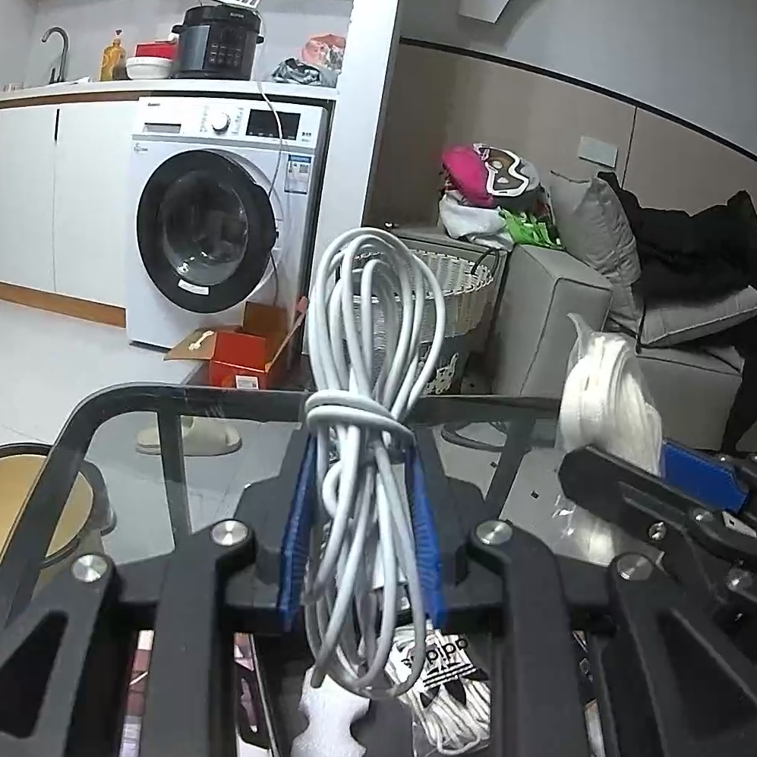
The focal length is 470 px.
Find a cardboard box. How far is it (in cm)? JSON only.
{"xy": [245, 357], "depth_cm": 113.3}
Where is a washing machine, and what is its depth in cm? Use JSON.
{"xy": [224, 175], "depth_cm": 119.2}
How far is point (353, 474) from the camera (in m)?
0.101
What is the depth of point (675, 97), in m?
1.519
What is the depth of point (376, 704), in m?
0.207
